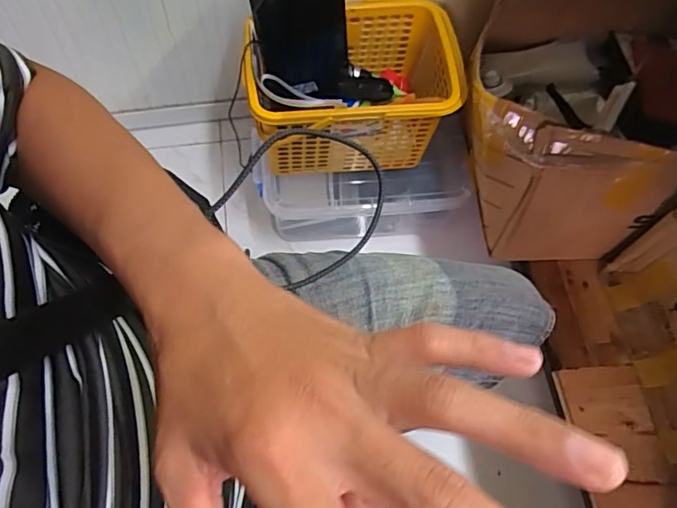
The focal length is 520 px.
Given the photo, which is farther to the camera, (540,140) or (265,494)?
(540,140)

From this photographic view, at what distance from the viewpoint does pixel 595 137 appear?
0.783 metres

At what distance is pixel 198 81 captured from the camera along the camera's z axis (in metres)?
1.125

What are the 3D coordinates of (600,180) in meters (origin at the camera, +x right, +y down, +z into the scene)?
(0.380, -0.106, 0.801)

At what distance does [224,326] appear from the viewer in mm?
197

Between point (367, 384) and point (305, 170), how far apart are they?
2.747 feet

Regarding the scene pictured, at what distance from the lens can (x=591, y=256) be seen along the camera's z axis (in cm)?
92.9

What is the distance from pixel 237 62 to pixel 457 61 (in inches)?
18.18

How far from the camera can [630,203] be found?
0.810 m

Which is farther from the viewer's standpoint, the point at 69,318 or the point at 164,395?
the point at 69,318

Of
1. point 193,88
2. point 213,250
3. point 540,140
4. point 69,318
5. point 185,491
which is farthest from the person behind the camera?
point 193,88

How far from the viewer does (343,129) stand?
865mm

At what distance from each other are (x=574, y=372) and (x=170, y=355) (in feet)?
2.706

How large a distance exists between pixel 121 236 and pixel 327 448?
0.459 ft

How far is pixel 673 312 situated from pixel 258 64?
0.754 metres

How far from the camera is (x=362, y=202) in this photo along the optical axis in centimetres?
100.0

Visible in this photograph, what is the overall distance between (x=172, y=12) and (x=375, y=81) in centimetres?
40.4

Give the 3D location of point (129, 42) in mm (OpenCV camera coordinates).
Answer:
(-407, -409, 990)

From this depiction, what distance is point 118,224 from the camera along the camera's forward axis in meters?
0.241

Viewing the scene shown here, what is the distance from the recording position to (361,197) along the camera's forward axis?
1.000 meters

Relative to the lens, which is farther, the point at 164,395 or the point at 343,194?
the point at 343,194

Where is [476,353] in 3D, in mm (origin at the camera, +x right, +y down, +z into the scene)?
(49, 36, 191)

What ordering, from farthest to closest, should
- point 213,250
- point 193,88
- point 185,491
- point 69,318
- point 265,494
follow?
point 193,88
point 69,318
point 213,250
point 185,491
point 265,494
